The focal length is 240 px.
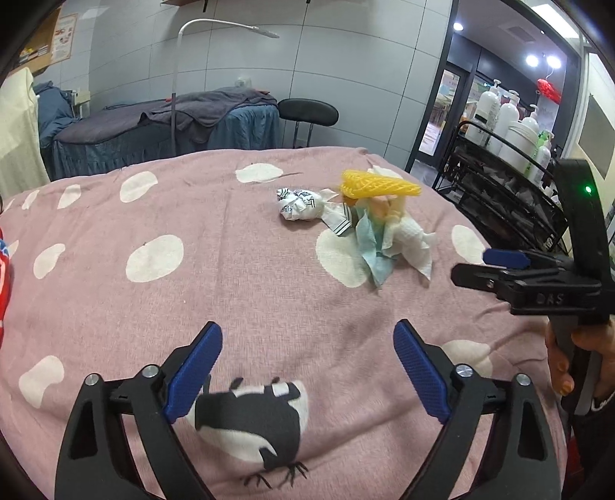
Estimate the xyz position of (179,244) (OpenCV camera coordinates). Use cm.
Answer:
(-13.4, -1.4, 21.8)

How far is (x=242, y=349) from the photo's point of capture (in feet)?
0.482

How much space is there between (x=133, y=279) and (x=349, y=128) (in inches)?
49.97

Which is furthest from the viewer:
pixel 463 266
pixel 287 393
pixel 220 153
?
pixel 220 153

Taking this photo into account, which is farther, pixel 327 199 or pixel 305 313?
pixel 327 199

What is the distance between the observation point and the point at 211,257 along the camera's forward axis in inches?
8.23

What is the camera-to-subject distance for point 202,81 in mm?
1086

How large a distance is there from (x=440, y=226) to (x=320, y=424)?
28.5 centimetres

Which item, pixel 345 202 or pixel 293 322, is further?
pixel 345 202

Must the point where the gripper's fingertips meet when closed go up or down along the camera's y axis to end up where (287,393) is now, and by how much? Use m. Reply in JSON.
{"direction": "down", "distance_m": 0.041}

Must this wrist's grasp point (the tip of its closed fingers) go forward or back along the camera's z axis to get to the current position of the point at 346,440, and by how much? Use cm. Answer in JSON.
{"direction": "back", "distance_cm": 2.4}

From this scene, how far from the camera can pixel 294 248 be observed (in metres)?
0.230

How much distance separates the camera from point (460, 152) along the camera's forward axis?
605 millimetres

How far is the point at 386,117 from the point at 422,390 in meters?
1.312

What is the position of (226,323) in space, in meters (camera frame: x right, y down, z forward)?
(-0.060, 0.048, 0.161)

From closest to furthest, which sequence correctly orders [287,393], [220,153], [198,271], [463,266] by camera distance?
[287,393] → [463,266] → [198,271] → [220,153]

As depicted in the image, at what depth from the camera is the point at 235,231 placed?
23.5 centimetres

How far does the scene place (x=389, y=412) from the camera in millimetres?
120

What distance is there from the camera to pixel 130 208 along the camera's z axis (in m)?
0.257

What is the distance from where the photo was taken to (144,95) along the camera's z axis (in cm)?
116.7

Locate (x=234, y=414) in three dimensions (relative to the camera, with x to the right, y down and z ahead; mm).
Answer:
(-41, 85, 105)

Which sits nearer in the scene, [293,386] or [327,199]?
[293,386]

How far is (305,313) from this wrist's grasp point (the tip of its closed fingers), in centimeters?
5.1

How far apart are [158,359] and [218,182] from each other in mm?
243

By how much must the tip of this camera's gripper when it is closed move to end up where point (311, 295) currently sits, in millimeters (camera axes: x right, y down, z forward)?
(3, -4, 66)

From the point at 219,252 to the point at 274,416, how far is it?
0.155 metres

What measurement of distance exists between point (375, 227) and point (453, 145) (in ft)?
2.089
